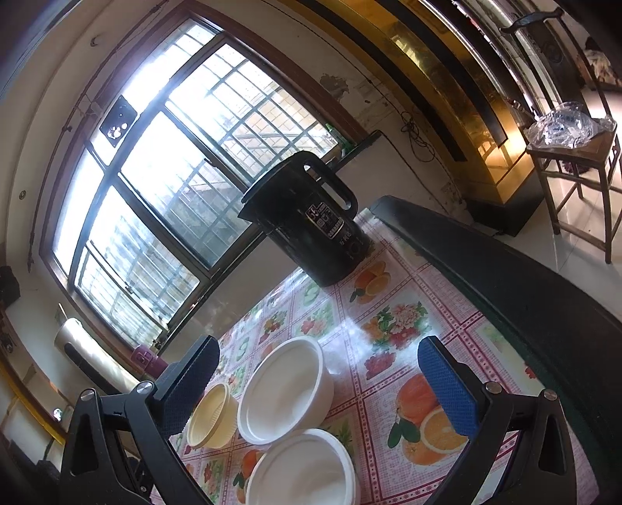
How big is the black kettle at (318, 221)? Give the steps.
True size ≈ 24.2 cm
Opposite edges: (264, 174), (362, 259)
Apparent size = √((362 − 264)² + (259 − 174)²) = 130 px
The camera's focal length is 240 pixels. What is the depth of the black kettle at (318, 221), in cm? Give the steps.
Distance from the camera = focal length × true size ÷ apparent size = 240 × 24.2 ÷ 130 = 44.7 cm
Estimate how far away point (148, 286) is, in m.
1.530
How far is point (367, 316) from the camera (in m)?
0.322
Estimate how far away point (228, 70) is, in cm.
111.5
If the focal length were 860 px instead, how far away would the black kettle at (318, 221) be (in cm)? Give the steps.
Distance from the camera = focal length × true size ÷ apparent size = 860 × 24.2 ÷ 130 = 160.1 cm
